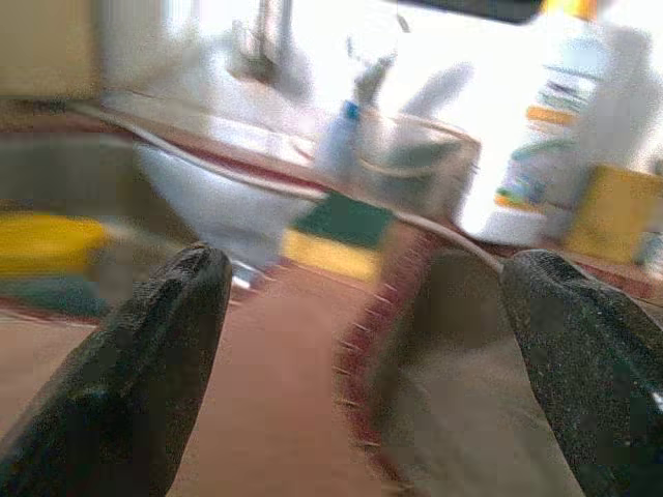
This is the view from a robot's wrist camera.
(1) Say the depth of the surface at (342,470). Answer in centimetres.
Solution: 14.8 centimetres
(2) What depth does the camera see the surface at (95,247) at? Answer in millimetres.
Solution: 477 millimetres
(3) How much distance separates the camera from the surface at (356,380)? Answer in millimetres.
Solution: 193 millimetres
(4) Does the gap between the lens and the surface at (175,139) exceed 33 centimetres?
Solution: Yes
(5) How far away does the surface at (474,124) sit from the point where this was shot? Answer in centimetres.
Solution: 46.9 centimetres
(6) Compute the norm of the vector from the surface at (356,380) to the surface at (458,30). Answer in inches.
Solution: 16.0 inches
